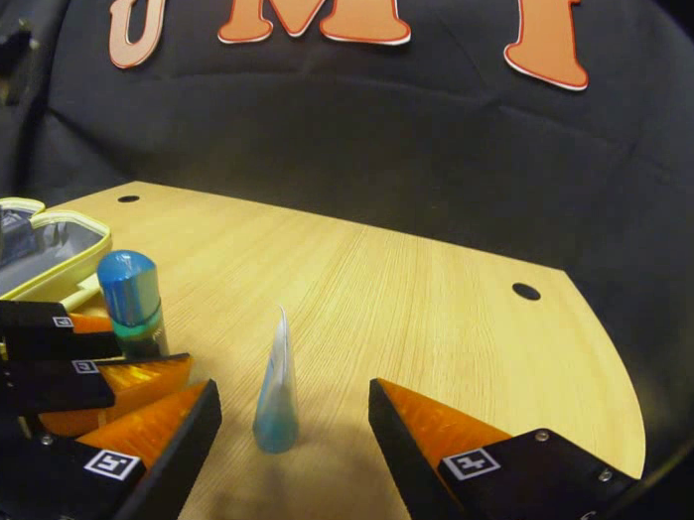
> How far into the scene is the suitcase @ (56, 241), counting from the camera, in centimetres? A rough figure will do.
35cm.
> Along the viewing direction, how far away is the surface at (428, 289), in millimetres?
437mm.
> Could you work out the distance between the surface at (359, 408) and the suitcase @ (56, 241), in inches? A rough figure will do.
20in.
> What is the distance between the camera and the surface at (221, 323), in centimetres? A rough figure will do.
32cm.
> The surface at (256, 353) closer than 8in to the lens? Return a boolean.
False
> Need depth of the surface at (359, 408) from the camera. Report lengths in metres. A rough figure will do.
0.25m.
